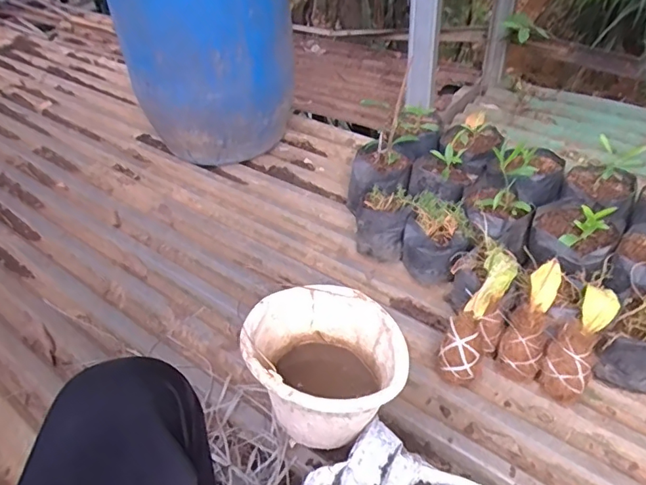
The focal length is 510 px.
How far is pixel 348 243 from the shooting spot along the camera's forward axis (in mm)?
1197

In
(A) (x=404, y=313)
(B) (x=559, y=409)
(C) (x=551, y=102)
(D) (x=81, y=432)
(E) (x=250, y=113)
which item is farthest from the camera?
(C) (x=551, y=102)

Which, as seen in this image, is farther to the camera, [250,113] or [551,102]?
[551,102]

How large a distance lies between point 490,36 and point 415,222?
0.99 meters

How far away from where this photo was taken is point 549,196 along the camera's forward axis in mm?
1064

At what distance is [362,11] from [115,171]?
1454mm

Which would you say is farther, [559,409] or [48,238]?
[48,238]

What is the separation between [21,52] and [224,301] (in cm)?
170.8

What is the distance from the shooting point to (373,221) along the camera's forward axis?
1.08 metres

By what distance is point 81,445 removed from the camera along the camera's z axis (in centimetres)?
39.0

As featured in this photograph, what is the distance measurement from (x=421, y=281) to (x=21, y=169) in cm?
114.1

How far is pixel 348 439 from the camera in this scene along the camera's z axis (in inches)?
30.40

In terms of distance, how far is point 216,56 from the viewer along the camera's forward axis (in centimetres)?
121.1

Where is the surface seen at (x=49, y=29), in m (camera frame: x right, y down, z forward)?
(-1.257, -0.976, 2.342)

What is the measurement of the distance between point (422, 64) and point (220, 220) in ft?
2.12

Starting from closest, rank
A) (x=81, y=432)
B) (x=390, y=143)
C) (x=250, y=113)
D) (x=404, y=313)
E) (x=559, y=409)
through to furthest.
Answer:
1. (x=81, y=432)
2. (x=559, y=409)
3. (x=404, y=313)
4. (x=390, y=143)
5. (x=250, y=113)

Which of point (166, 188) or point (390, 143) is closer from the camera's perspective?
point (390, 143)

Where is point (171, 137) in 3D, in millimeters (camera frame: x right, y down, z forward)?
(-434, -299, 1455)

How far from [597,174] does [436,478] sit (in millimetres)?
743

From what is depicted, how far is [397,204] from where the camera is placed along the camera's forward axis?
109.4 cm

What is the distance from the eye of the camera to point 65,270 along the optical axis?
1.16m

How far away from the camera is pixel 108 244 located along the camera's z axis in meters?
1.21

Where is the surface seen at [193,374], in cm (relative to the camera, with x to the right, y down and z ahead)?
(-23.4, 23.7, 91.9)
